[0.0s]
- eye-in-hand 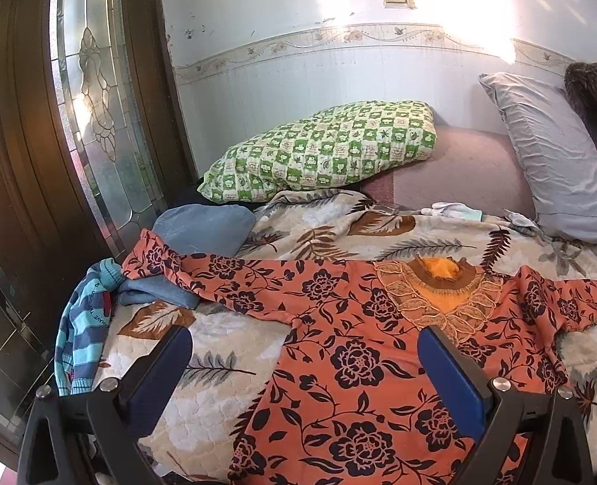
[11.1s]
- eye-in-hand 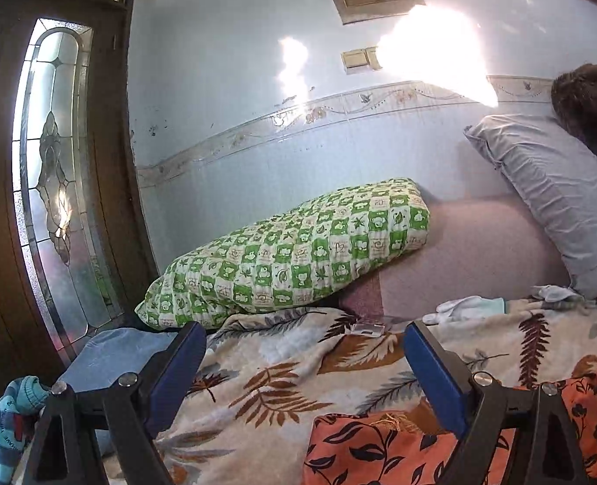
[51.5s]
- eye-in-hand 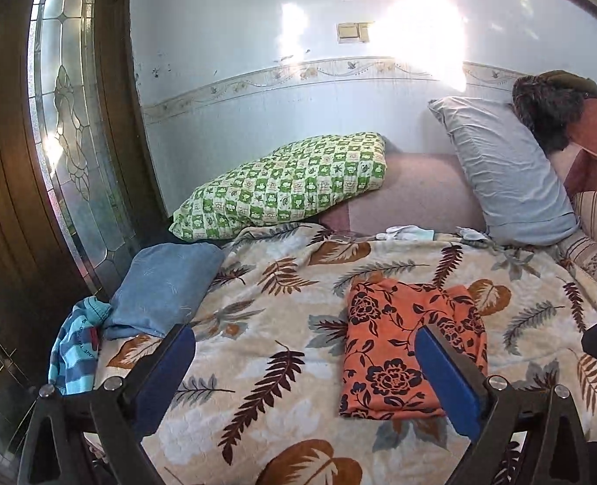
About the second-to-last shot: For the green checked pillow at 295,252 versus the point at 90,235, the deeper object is the point at 90,235.
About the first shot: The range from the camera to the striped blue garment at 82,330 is 0.378 meters.
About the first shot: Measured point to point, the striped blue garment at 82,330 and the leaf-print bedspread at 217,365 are 0.306 meters apart.
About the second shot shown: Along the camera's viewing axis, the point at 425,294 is 0.488 meters out.
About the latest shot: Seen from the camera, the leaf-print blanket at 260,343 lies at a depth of 0.465 meters.
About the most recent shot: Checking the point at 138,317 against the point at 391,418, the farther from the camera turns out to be the point at 138,317.
